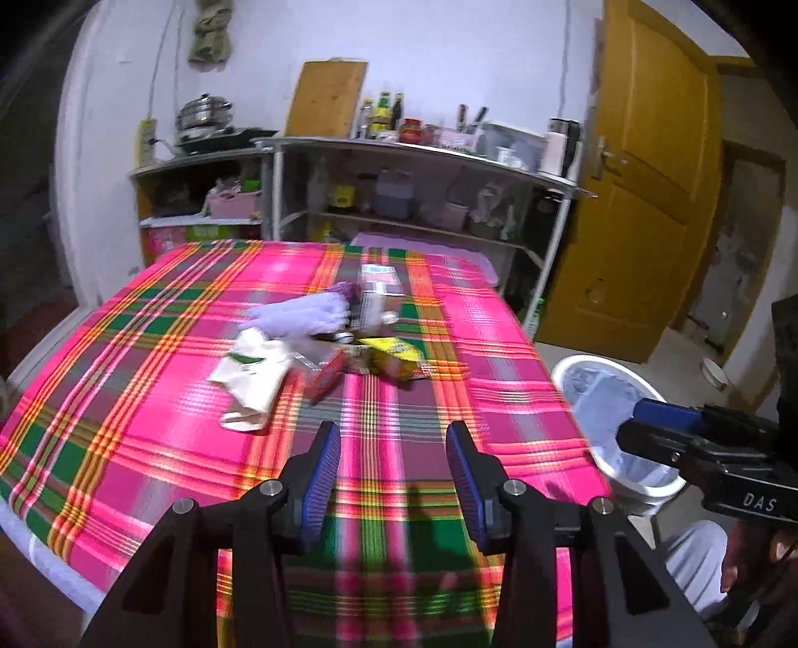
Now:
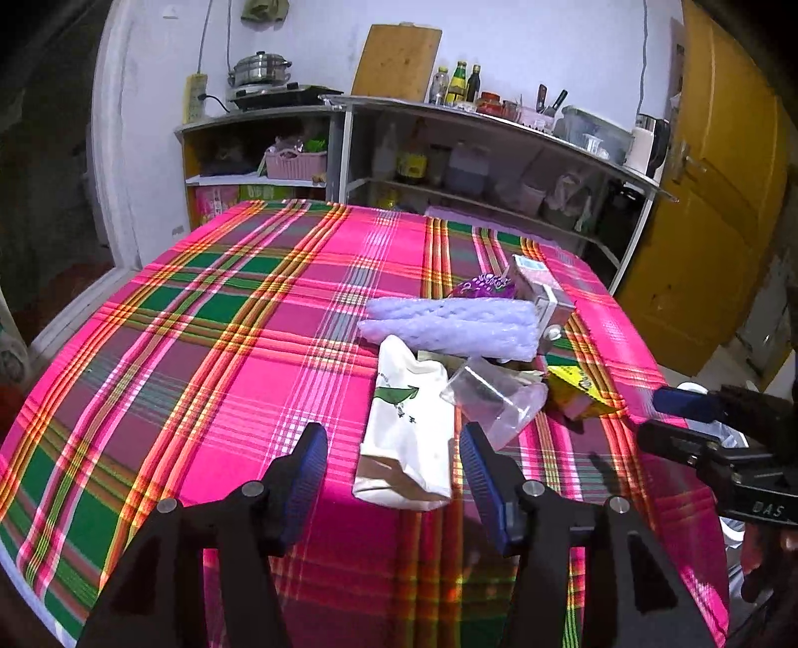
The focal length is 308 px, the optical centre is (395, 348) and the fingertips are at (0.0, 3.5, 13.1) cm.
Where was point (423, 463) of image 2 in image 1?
[248, 395]
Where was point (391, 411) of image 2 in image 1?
[237, 367]
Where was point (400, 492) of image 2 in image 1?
[247, 420]
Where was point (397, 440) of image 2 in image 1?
[232, 380]
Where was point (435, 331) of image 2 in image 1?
[280, 322]
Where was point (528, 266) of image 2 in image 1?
[374, 271]
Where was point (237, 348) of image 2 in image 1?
[168, 349]
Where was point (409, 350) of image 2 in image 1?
[265, 335]
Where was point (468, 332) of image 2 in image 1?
[297, 318]
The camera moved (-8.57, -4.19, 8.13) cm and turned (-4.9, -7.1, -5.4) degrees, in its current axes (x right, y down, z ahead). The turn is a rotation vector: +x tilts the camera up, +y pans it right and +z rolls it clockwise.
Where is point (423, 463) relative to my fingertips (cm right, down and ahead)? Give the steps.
Match in image 1: (248, 395)
Lens distortion: too large to triangulate
Estimated depth: about 12.1 cm
Right of the camera: about 1.1 cm
Down from the camera: about 4.8 cm
From the fingertips = (right, down, depth) - fingertips = (1.1, 4.8, 12.1) - (0.0, 3.5, 13.1) = (1.1, 1.3, -1.0) cm
If I closed now, would that point be between the fingertips? yes
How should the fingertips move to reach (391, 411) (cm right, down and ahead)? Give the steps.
Match in image 1: (237, 367)
Lens distortion: too large to triangulate
Estimated depth: about 12.9 cm
Right of the camera = (x - centre x) * depth / focal length = (391 - 395) * 12.9 / 308 = -0.2 cm
Down from the camera = (y - centre y) * depth / focal length = (411 - 348) * 12.9 / 308 = 2.6 cm
From the fingertips = (right, down, depth) - fingertips = (-0.2, 2.6, 12.9) - (0.0, 3.5, 13.1) = (-0.2, -0.9, -0.2) cm
If I closed now, would that point be between the fingertips? yes
